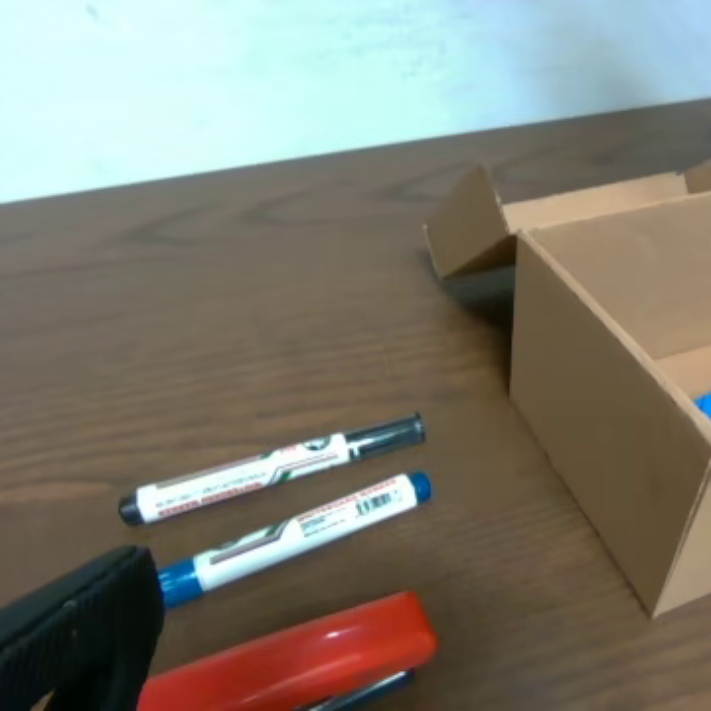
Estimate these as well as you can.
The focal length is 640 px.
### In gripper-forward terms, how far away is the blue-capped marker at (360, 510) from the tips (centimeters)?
14.6

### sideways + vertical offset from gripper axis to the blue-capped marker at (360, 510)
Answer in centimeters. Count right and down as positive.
[-3.8, 10.7]

